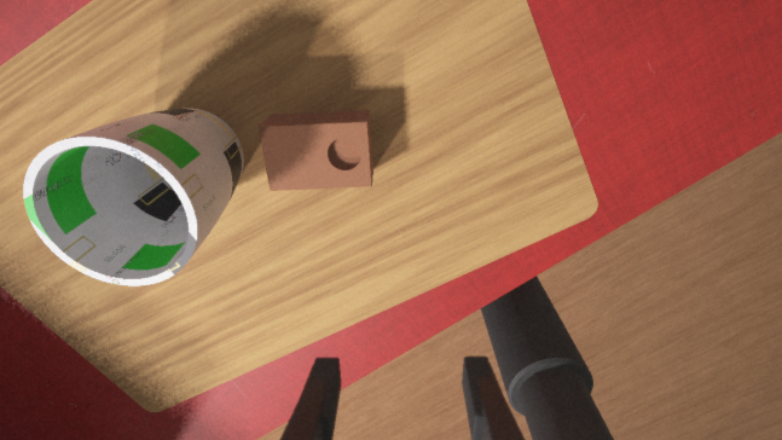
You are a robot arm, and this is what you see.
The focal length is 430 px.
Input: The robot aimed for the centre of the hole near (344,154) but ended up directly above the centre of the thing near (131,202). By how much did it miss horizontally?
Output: Approximately 0.122m
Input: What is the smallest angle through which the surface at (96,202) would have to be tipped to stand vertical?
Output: Approximately 3 deg
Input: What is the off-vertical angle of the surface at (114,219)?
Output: Approximately 3 deg
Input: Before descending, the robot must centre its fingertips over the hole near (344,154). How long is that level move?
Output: Approximately 0.039m
